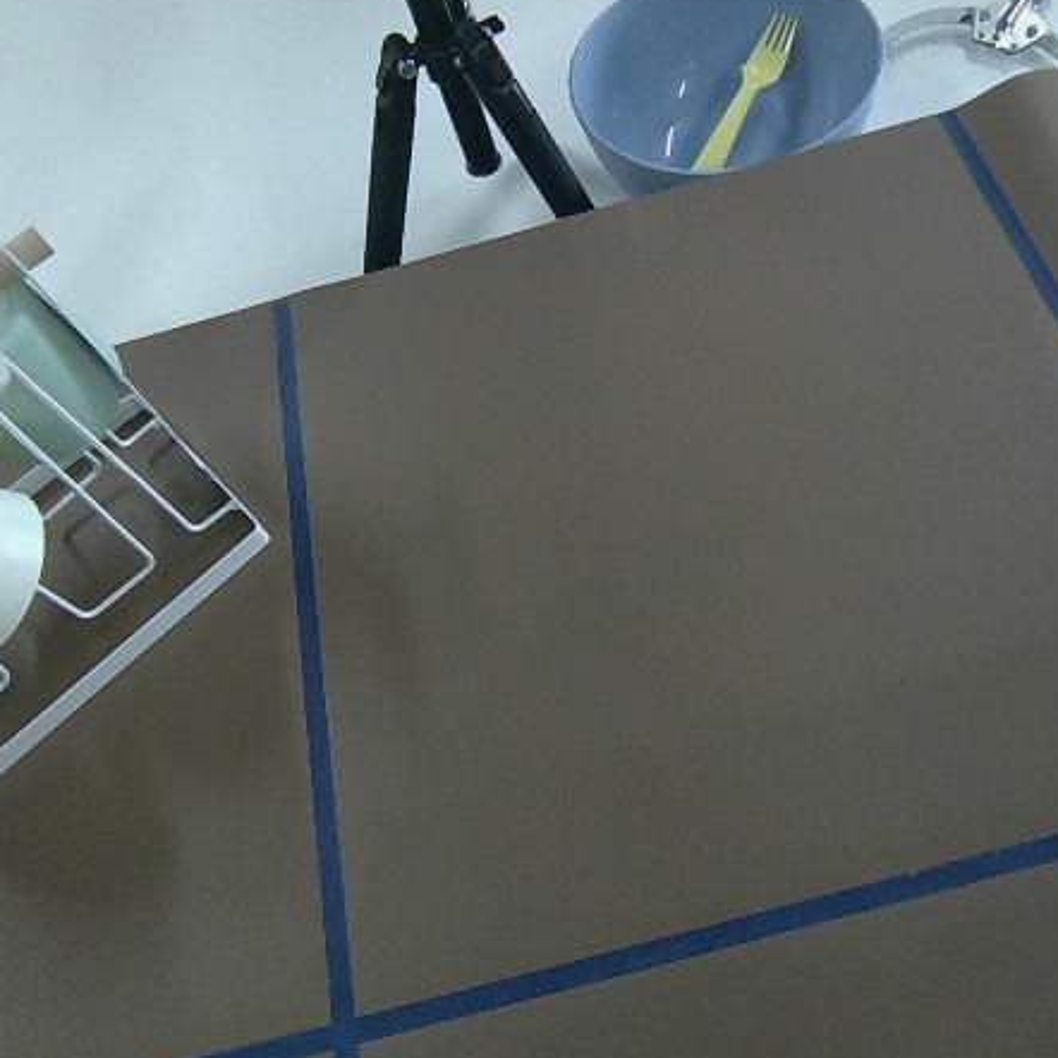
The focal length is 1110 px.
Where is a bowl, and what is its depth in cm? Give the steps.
Position in the image: (659, 58)
Endpoints: (573, 106), (878, 24)
Size in the image = sqrt((878 - 573)^2 + (106 - 24)^2) = 316 px
Physical size ≈ 19.7 cm
Depth = focal length * physical size / size in the image = 1110 * 19.7 / 316 = 69.2 cm
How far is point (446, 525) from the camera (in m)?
0.55
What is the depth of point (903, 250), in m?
0.59
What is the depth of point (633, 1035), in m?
0.43
